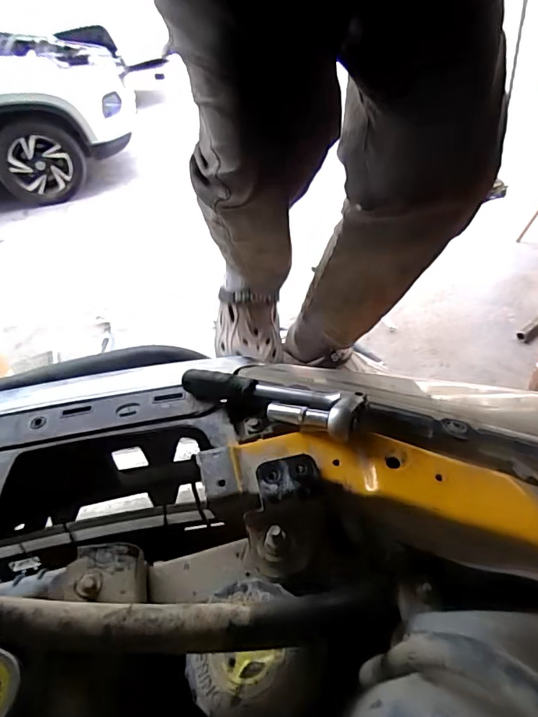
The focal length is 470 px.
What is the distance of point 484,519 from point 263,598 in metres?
0.17

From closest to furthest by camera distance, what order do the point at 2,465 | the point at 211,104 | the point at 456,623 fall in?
the point at 456,623, the point at 211,104, the point at 2,465

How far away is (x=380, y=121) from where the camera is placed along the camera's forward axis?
1.527 feet

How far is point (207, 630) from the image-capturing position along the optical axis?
0.28 metres

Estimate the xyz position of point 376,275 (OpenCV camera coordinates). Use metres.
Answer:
(0.129, -0.100, 0.569)

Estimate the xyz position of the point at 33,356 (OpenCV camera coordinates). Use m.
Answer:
(-1.068, -0.009, 2.148)

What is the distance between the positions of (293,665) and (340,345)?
484 millimetres

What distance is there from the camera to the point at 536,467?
0.37 m

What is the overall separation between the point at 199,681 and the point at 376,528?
17.5 centimetres

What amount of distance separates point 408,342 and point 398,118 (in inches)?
70.08

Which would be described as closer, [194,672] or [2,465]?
[194,672]

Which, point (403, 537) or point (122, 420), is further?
point (122, 420)

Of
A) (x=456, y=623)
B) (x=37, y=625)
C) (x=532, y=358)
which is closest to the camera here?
(x=37, y=625)

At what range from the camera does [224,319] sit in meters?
0.77

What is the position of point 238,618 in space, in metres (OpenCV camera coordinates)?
(-0.018, 0.159, 0.288)

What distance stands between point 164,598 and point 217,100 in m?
0.40

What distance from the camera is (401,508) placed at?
38.8 centimetres

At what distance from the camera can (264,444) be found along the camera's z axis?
0.42 m

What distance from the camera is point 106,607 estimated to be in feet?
0.97

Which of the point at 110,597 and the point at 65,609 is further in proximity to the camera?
the point at 110,597

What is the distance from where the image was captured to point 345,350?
746mm

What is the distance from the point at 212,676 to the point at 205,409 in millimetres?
248

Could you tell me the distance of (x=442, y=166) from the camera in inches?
17.55
